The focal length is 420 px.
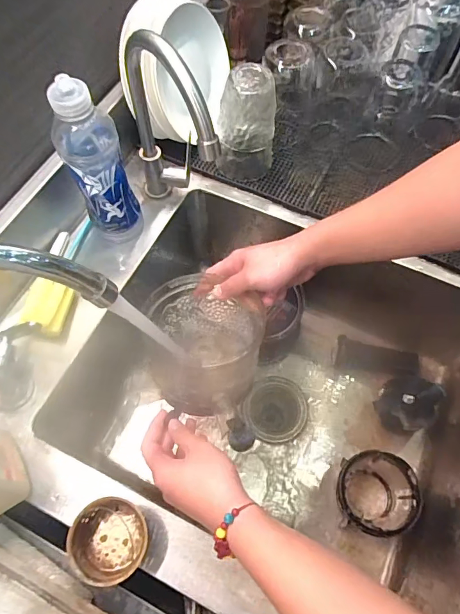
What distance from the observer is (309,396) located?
72.6cm

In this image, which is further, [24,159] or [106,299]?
[24,159]

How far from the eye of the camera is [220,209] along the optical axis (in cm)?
66.4

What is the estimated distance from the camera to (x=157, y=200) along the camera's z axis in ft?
2.065

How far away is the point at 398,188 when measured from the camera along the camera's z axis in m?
0.410

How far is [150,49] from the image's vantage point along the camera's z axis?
0.390 m

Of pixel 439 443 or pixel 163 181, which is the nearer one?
pixel 163 181

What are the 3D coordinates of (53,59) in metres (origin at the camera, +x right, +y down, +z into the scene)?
(-0.231, -0.323, 0.552)

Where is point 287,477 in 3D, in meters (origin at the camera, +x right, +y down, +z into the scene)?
(0.090, 0.267, 0.665)

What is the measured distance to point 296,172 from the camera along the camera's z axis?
653 mm

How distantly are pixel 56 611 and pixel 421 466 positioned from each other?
22.05 inches

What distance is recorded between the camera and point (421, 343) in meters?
0.743

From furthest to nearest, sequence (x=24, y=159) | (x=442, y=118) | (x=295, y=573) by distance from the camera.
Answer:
1. (x=442, y=118)
2. (x=24, y=159)
3. (x=295, y=573)

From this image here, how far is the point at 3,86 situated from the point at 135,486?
1.874 feet

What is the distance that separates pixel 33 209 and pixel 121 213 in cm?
11.4

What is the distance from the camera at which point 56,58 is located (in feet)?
1.816

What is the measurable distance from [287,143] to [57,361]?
18.77 inches

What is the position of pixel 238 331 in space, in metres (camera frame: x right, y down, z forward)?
(0.011, 0.031, 0.530)

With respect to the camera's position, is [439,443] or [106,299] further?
[439,443]

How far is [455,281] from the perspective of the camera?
0.573 metres

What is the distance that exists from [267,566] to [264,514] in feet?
0.146

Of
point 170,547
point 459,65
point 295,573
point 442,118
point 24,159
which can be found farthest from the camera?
point 442,118

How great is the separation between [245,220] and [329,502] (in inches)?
17.87
